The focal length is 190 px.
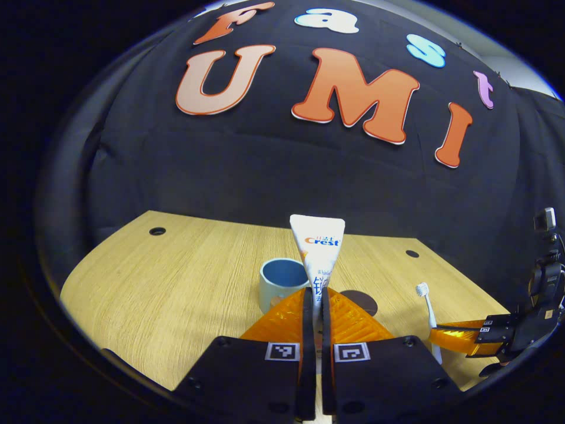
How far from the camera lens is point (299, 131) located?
53.3 centimetres

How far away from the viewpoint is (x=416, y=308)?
12.70 inches

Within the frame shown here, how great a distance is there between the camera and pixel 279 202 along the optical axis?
2.105ft

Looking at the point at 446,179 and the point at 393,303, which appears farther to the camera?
the point at 446,179

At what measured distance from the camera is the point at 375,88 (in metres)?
0.44

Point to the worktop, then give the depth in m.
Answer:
(176, 282), 0.355 m

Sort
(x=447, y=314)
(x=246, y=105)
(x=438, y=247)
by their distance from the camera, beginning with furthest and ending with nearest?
(x=438, y=247), (x=246, y=105), (x=447, y=314)

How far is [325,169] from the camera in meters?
0.58

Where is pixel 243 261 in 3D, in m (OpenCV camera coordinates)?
(-0.110, 0.149, 0.490)

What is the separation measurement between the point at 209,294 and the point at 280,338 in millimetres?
339

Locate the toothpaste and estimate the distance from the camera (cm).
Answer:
(318,247), 14.6 cm

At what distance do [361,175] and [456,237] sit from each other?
703 millimetres

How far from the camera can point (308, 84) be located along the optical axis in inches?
18.04

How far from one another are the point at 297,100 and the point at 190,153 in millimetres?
398

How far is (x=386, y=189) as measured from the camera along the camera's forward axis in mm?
598

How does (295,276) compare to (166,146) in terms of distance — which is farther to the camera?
(166,146)

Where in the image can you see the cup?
(281, 282)

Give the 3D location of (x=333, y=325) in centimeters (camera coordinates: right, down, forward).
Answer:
(2.4, 7.1, 8.2)

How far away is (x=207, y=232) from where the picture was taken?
23.98 inches

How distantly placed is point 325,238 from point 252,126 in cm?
51.7
